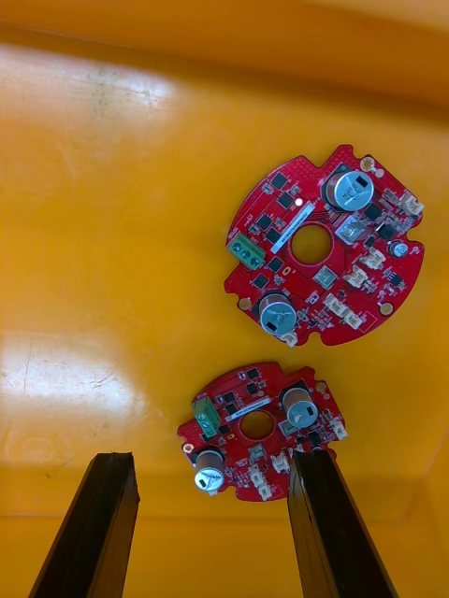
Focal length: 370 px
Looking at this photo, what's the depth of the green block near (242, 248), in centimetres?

15.9 cm

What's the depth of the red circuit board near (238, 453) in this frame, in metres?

0.214 m

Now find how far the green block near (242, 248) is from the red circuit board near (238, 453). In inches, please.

5.0 in

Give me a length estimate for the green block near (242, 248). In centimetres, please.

1.7 cm

